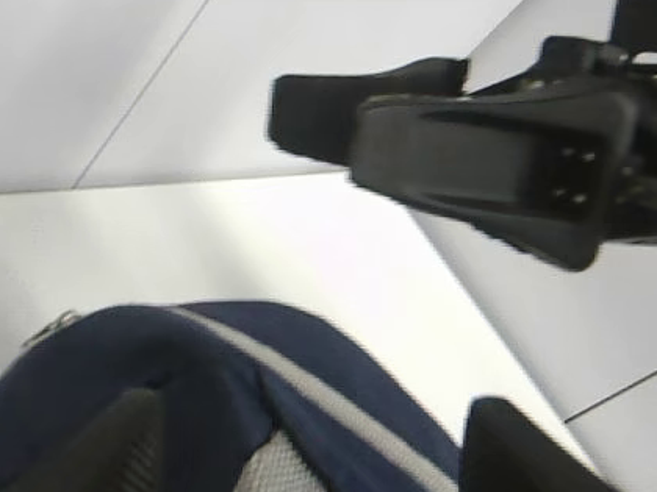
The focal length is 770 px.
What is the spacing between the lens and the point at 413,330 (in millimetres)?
656

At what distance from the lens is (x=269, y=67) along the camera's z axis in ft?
1.744

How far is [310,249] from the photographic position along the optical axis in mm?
639

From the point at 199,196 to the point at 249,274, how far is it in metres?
0.077

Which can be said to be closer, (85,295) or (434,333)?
(85,295)

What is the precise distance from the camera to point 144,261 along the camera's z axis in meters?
0.509

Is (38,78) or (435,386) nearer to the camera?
(38,78)

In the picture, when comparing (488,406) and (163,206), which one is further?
(163,206)

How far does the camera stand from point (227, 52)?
48.7cm

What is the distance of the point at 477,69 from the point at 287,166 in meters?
0.240

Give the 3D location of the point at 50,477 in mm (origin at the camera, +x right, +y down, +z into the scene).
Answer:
(-31, 26, 86)

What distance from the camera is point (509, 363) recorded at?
0.726 metres

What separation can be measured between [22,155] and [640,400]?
55.7cm

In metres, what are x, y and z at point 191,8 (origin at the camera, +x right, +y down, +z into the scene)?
(-0.077, -0.133, 0.434)

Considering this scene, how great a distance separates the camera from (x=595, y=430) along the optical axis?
2.387 ft

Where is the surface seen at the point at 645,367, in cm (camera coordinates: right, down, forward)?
(28.1, 10.9, 69.5)

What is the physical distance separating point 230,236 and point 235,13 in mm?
180

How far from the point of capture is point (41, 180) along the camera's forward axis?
481 millimetres

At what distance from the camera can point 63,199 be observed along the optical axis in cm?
50.2

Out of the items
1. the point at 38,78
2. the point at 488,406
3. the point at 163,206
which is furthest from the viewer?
the point at 163,206

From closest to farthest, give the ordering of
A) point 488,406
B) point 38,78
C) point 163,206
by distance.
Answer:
1. point 488,406
2. point 38,78
3. point 163,206

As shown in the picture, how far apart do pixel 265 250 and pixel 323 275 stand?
0.056m

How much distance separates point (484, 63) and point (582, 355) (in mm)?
301
